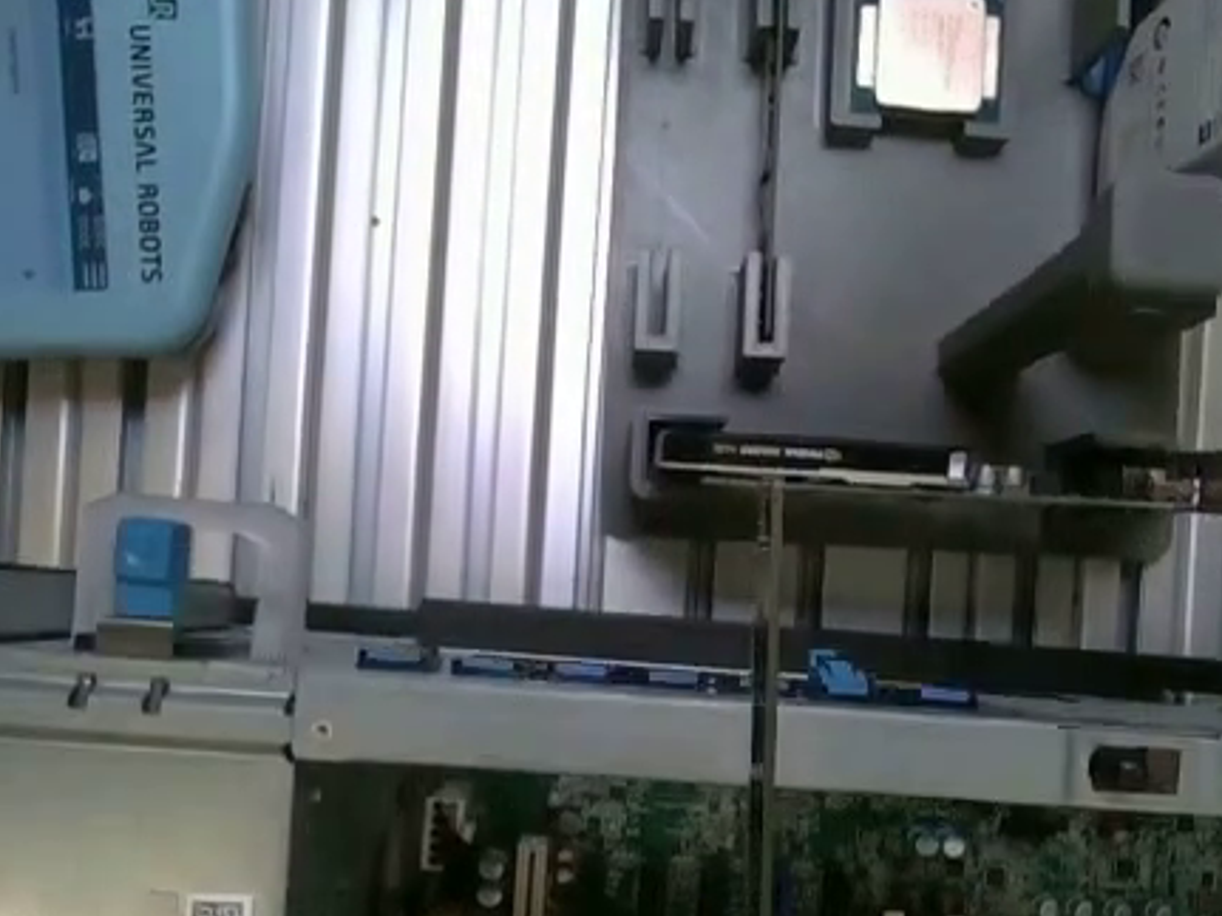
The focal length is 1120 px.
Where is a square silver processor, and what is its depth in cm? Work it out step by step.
Pixel: (928, 55)
Edges: (857, 46), (999, 55)
Apparent size = √((999 − 857)² + (55 − 46)²) = 142 px
Physical size ≈ 5.0 cm
Distance = focal length × physical size / apparent size = 1120 × 5.0 / 142 = 39.4 cm
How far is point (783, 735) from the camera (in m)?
0.23
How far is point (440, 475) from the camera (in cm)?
39.1
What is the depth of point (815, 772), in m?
0.23
